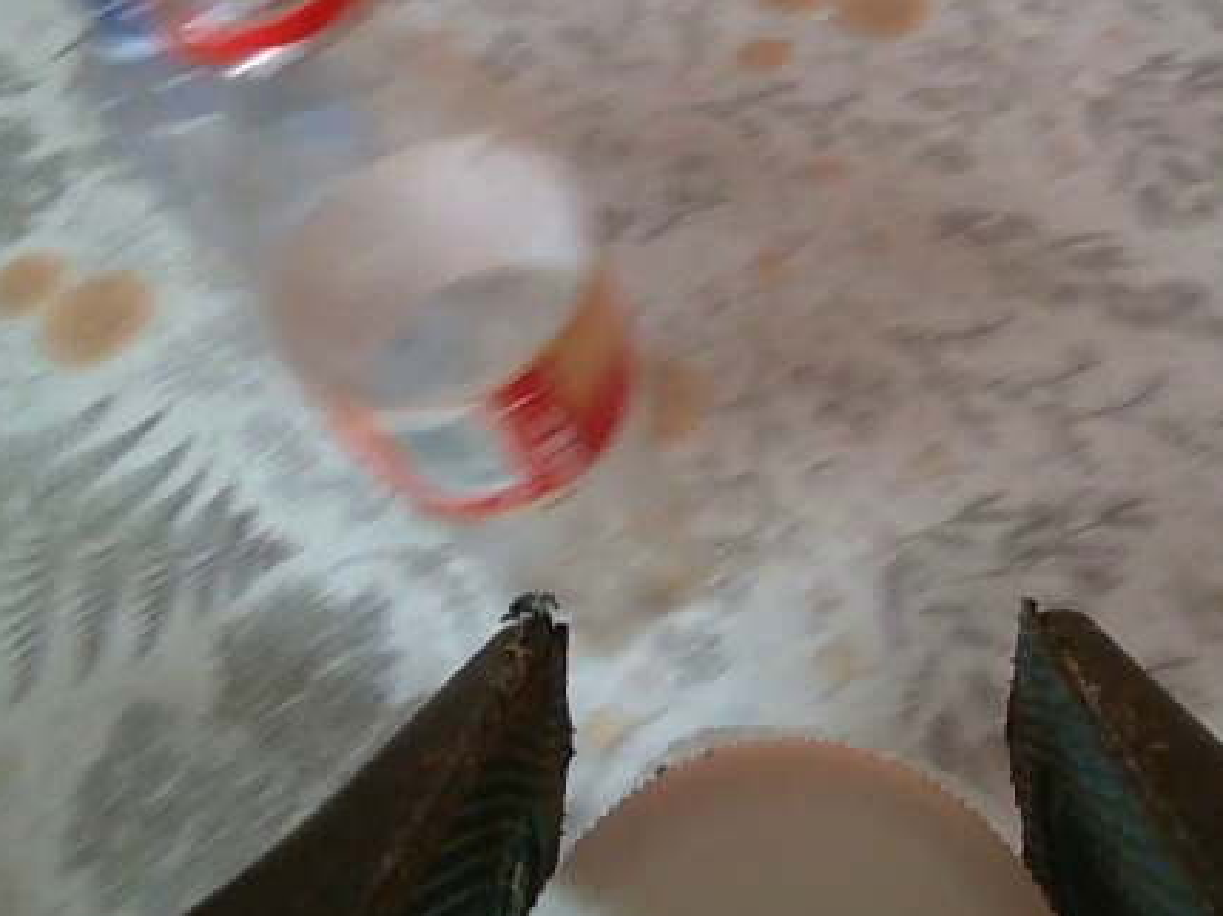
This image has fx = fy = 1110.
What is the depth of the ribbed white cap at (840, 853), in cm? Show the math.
Actual size ≈ 3.3 cm
Endpoints: (570, 853), (1016, 853)
Apparent size = 1016 - 570 = 446 px
Depth = focal length * actual size / apparent size = 1110 * 3.3 / 446 = 8.2 cm
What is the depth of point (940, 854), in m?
0.079
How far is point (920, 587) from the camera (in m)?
0.328
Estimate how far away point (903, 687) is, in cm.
31.2
